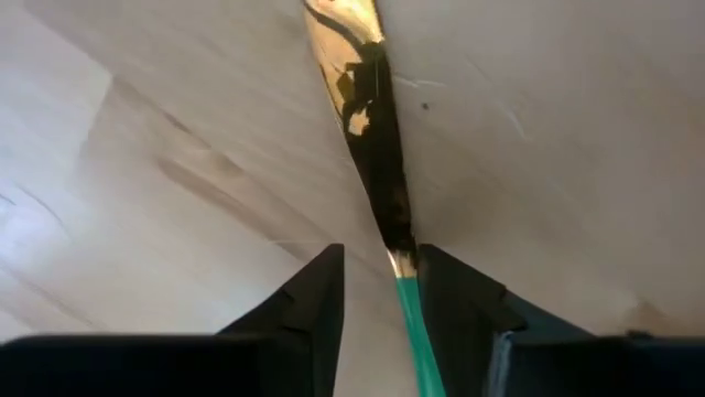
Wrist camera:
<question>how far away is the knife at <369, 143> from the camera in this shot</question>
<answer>9.6 cm.</answer>
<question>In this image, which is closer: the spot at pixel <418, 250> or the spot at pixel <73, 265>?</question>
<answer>The spot at pixel <418, 250>.</answer>
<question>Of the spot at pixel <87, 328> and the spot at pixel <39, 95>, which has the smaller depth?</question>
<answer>The spot at pixel <39, 95>.</answer>
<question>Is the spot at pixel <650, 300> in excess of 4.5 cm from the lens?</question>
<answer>Yes.</answer>
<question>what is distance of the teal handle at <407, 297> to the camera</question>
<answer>10.7 cm.</answer>
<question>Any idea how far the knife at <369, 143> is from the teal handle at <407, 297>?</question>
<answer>4.7 cm.</answer>
